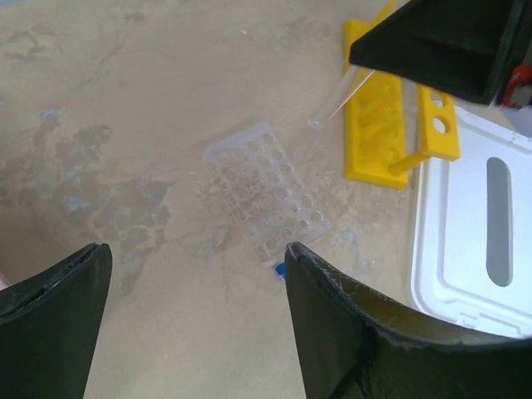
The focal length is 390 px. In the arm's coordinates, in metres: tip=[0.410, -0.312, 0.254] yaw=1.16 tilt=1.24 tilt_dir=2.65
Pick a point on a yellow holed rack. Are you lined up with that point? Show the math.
Yellow holed rack: at (375, 133)
Spot straight below the gripper: (149, 308)
Gap right in the image ≈ 0.253 m
Gap up in the image ≈ 0.205 m
Image right, in the arm's axes = (cos(yaw), sin(yaw)) = (cos(1.16), sin(1.16)) = (0.399, 0.917)
Image up, in the arm's axes = (-sin(yaw), cos(yaw)) = (-0.917, 0.399)
Move = gap right × image right + gap up × image up = 0.253 × (0.399, 0.917) + 0.205 × (-0.917, 0.399) = (-0.087, 0.314) m
Goal = tip + move = (0.410, -0.312) + (-0.087, 0.314) = (0.323, 0.002) m
Distance to move = √((-0.087)² + 0.314²) = 0.326 m
Lined up (within 0.02 m)? 0.326 ≥ 0.02, so no
